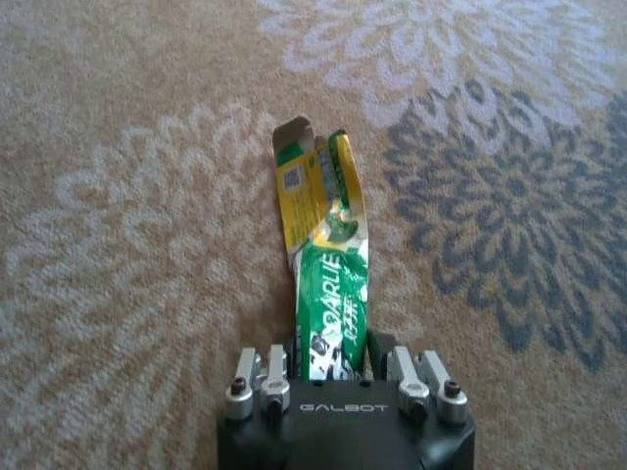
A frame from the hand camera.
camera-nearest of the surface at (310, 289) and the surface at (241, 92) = surface at (310, 289)
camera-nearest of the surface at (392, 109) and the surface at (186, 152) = surface at (186, 152)
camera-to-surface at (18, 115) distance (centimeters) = 32.2
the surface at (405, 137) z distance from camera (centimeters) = 35.6
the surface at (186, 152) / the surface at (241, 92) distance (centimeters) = 9.1
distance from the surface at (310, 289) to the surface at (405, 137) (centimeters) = 21.1
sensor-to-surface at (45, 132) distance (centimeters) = 31.3
